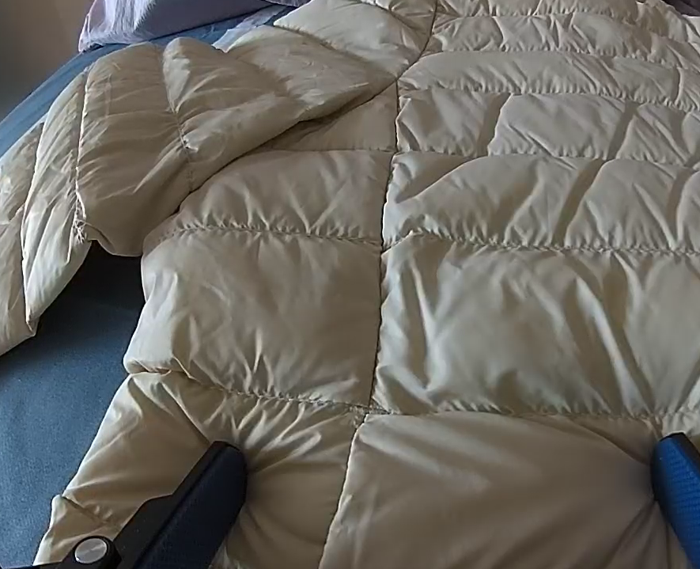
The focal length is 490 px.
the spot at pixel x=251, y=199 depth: 14.0 cm
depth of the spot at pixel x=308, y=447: 9.5 cm
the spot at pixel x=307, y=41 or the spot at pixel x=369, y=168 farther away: The spot at pixel x=307, y=41
